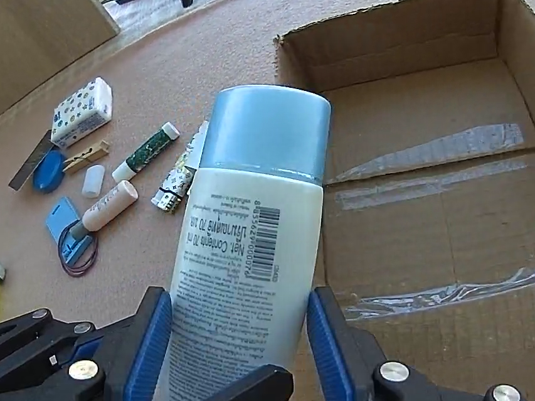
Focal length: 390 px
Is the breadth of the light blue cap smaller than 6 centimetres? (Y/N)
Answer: Y
